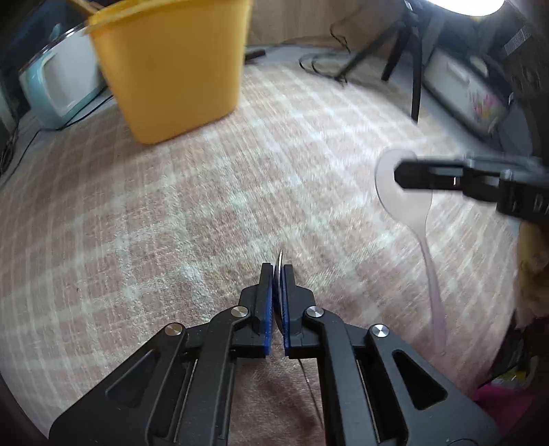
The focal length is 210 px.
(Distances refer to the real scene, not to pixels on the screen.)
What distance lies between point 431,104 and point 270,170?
467 millimetres

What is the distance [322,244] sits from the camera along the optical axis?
0.149 metres

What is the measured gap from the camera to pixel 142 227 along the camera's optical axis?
0.137 metres

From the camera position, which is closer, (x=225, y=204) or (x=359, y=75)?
(x=225, y=204)

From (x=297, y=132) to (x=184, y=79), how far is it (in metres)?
0.121

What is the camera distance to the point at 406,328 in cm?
12.4

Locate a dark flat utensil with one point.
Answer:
(279, 262)

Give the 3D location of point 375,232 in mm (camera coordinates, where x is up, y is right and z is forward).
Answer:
(-13, 81, 159)

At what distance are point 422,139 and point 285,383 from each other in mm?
336

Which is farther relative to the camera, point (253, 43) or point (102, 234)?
point (253, 43)

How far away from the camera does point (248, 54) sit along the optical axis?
266mm

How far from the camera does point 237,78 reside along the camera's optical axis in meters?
0.169

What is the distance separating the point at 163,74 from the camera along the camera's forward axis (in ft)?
0.384

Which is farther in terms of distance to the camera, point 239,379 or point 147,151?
point 147,151

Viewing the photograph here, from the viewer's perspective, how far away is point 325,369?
0.050 meters

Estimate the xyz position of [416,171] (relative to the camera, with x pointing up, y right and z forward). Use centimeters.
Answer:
(2.6, 8.0, 9.9)

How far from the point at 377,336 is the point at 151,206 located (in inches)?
6.56

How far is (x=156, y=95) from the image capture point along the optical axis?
0.130 metres
